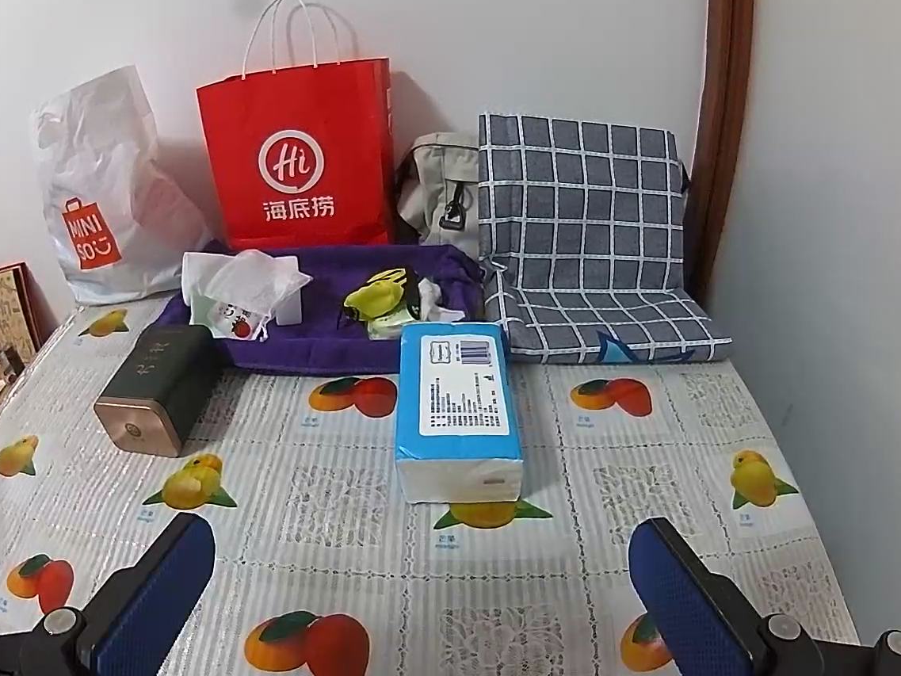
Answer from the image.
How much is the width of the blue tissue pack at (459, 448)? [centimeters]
8.8 cm.
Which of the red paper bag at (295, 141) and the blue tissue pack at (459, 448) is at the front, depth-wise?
The blue tissue pack.
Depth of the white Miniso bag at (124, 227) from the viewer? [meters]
0.517 m.
